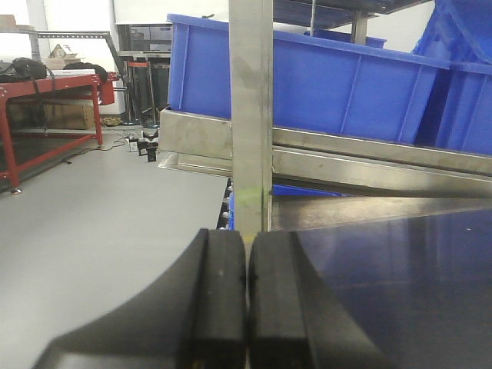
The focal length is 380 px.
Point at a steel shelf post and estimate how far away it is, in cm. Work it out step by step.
Location: (251, 115)
Edges: (231, 131), (272, 131)
Size in pixels = 272 - 231 = 41 px
True size: about 6.6 cm
Distance from the camera = focal length * true size / size in pixels = 380 * 6.6 / 41 = 61.2 cm
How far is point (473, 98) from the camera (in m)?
0.651
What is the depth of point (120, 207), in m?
2.406
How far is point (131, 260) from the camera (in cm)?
179.7
